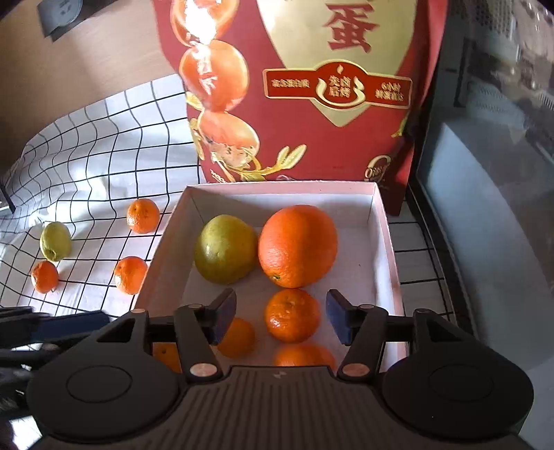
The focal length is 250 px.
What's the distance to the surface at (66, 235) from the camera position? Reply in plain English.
It's roughly 11.6 inches from the lens.
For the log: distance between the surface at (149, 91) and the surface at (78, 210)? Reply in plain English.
It's about 8.7 inches.
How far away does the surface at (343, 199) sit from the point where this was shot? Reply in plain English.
About 9.7 inches from the camera.
